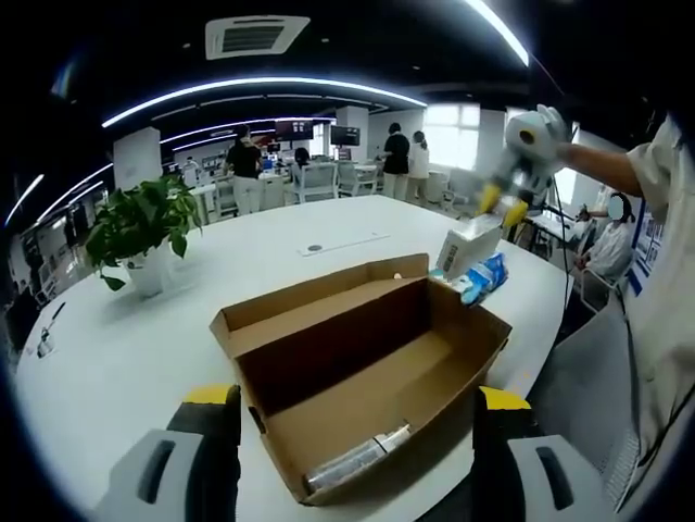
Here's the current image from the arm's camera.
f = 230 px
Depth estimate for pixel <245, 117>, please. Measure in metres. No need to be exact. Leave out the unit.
4.31

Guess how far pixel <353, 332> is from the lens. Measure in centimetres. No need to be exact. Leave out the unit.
29

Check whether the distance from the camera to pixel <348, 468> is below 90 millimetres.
No

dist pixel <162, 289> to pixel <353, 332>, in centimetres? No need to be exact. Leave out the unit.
52

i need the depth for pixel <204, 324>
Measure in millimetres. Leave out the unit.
355

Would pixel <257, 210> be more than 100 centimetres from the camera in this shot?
Yes

